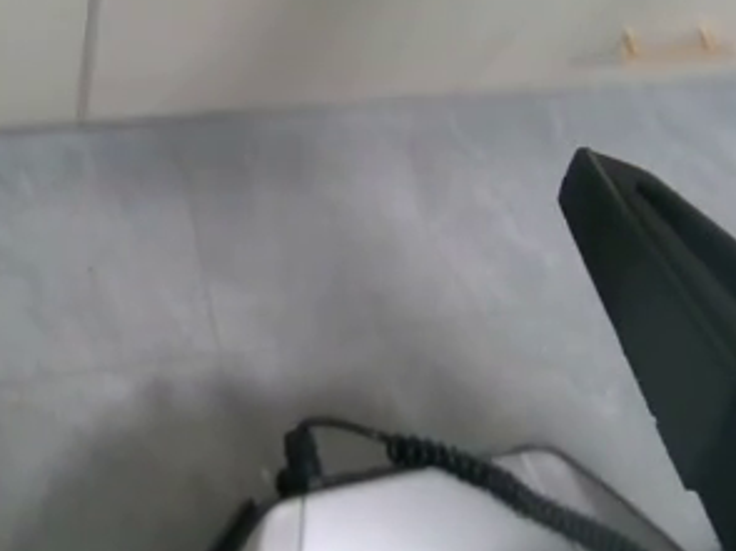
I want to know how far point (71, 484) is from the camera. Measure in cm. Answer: 71.9 cm
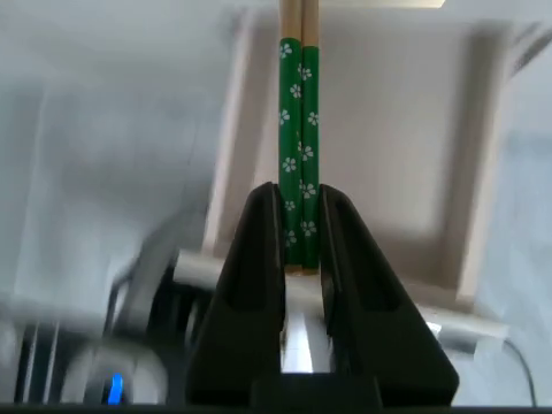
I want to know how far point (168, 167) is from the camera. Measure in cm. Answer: 105.5 cm
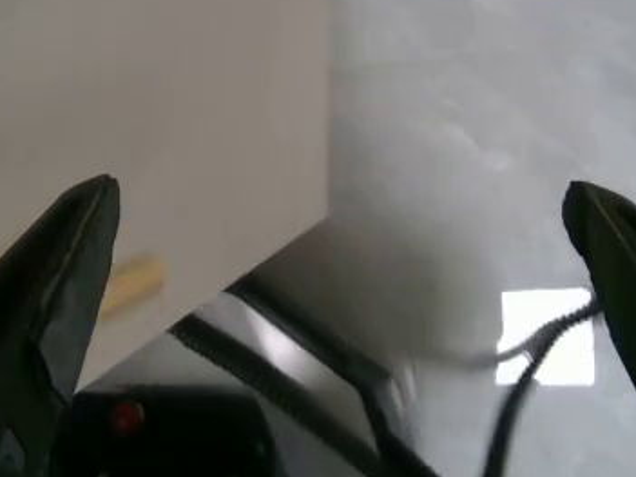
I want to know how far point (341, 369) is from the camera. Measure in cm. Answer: 58.0 cm
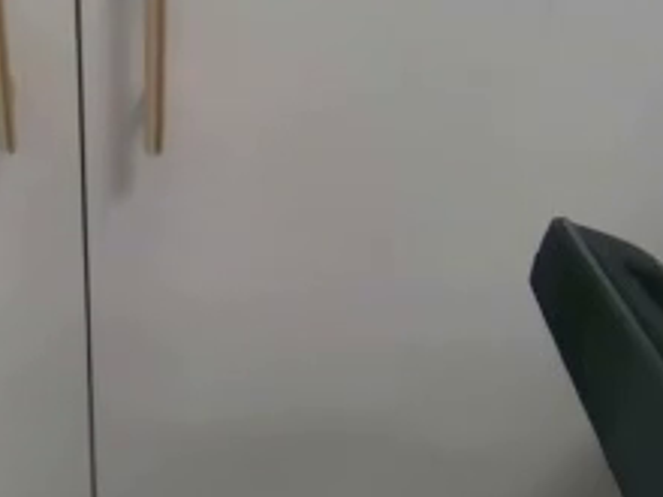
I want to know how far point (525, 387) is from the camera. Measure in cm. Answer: 67.6 cm
